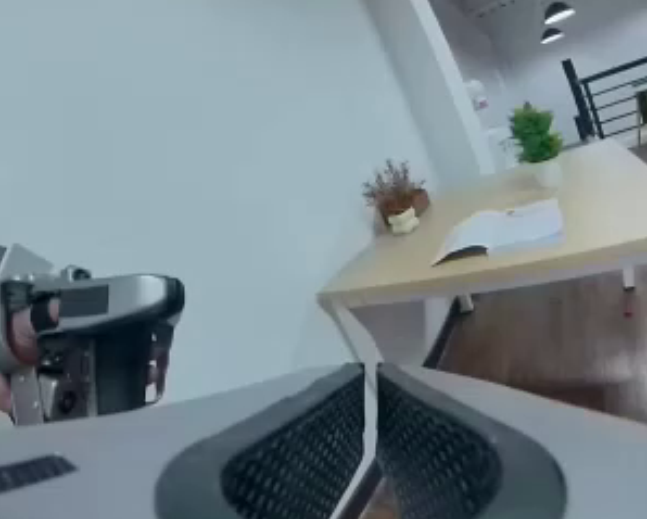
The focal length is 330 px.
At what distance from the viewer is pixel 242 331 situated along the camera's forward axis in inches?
33.58

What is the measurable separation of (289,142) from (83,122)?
633 millimetres

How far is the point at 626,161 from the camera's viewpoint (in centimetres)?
75.7

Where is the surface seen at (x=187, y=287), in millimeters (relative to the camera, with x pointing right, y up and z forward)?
(-318, -71, 764)

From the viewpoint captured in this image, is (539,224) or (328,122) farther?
(328,122)

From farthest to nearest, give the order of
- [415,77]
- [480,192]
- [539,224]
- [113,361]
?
[415,77], [480,192], [539,224], [113,361]

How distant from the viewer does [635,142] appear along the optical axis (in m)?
2.571

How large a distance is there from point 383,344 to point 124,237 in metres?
0.993

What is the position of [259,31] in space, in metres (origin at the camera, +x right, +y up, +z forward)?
(-0.258, 0.819, 1.020)

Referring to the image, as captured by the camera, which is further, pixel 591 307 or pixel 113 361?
pixel 591 307

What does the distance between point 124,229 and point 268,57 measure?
78.6 centimetres

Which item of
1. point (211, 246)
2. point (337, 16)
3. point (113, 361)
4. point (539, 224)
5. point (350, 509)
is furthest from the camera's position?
point (337, 16)

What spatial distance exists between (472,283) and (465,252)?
11.2cm

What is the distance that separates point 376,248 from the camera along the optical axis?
1.191m

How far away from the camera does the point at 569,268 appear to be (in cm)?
57.1

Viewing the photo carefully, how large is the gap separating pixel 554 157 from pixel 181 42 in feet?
3.955

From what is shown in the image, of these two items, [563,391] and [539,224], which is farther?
[563,391]

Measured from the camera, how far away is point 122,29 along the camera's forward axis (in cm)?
66.6

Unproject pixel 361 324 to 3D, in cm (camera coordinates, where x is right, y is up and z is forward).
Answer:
(13.4, -23.7, 118.6)

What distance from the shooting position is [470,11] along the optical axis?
13.418 feet

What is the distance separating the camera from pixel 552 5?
126.06 inches

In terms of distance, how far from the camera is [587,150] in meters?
1.028

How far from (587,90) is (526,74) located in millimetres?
1931
